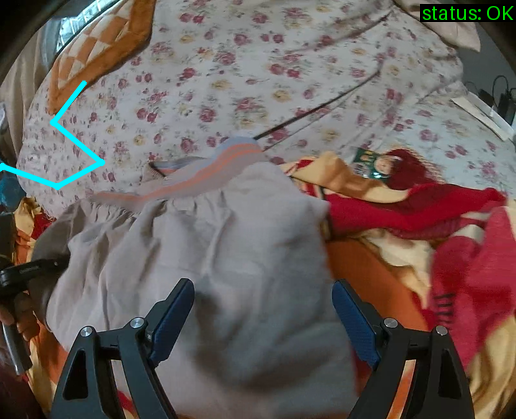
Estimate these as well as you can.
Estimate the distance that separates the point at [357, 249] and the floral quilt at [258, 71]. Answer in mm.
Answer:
Roughly 301 millimetres.
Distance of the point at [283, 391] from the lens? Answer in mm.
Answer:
Maybe 87 millimetres.
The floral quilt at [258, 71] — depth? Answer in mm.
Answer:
About 250 millimetres.
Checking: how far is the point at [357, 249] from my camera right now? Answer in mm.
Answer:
Maybe 181 millimetres.
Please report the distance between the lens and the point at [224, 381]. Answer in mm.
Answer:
The point at [224, 381] sits about 91 millimetres away.
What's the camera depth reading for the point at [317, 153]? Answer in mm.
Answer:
291 millimetres.
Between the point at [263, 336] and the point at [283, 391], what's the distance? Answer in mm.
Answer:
The distance is about 38 millimetres.
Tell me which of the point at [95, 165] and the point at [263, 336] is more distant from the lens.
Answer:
I think the point at [95, 165].
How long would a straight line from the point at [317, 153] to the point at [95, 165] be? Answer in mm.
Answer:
454 millimetres or so.
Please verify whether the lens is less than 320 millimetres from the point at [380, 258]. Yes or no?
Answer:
yes
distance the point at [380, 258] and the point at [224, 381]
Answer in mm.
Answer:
They're about 171 millimetres apart.
